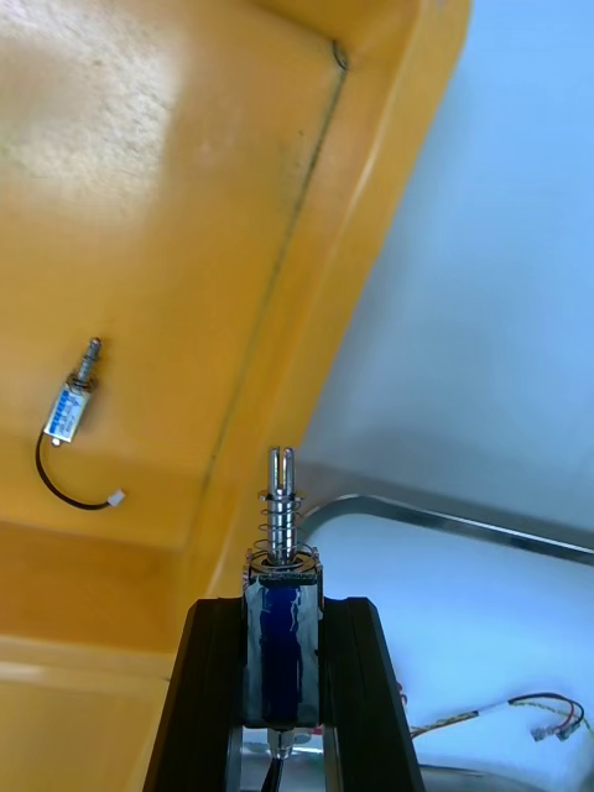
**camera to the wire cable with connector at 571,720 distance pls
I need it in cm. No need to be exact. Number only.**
39

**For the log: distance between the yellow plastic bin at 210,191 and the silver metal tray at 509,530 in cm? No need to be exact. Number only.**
24

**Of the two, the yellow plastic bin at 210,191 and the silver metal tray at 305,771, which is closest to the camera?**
yellow plastic bin

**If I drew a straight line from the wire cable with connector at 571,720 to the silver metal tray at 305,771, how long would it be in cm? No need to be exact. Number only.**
22

